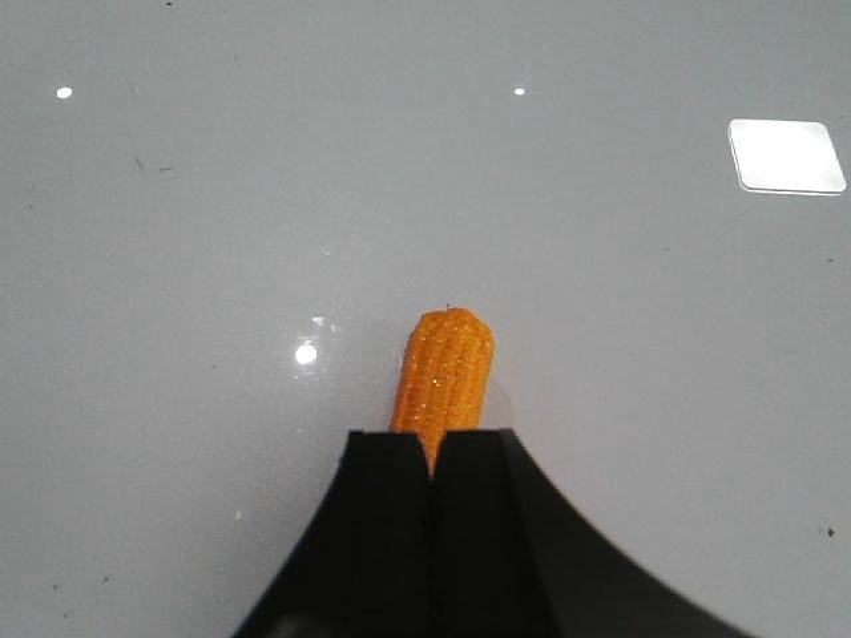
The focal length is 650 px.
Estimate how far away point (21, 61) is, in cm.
55.6
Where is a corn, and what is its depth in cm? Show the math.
Position in the image: (450, 346)
Edge pixels: (401, 380), (483, 397)
Span in the image = √((483 - 401)² + (397 - 380)²) = 84 px
True span ≈ 4.2 cm
Depth = focal length · true span / span in the image = 650 · 4.2 / 84 = 32.5 cm
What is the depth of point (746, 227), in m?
0.42
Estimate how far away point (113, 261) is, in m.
0.42
